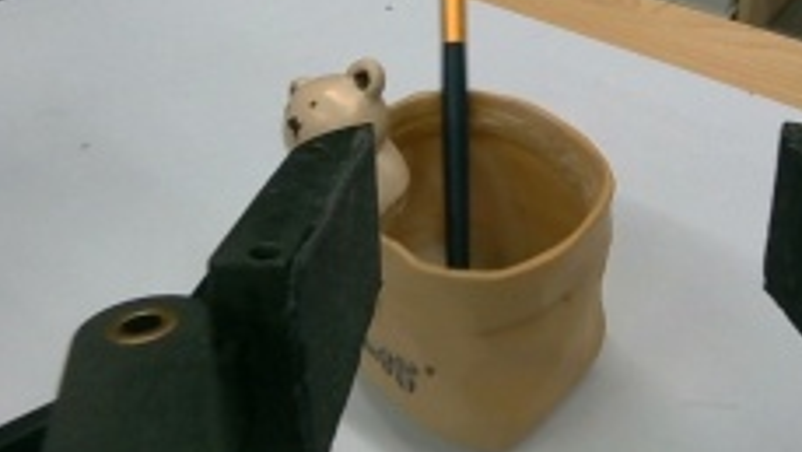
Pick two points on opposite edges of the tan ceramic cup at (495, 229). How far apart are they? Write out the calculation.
Real size ≈ 9.7 cm
Edge pixels: (472, 446), (510, 101)
Size in pixels = √((510 - 472)² + (446 - 101)²) = 347 px
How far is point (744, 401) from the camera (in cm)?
22.9
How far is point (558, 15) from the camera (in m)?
0.46
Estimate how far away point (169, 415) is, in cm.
5.6
